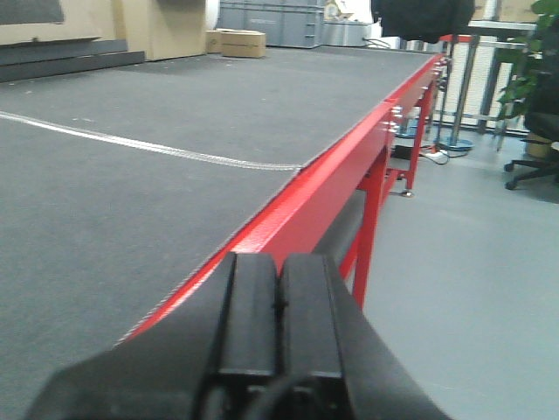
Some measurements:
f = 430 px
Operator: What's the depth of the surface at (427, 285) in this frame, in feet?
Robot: I'd estimate 5.9 feet.
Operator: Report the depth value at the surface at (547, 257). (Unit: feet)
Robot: 6.7 feet.
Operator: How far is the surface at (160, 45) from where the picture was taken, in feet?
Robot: 5.6 feet from the camera.
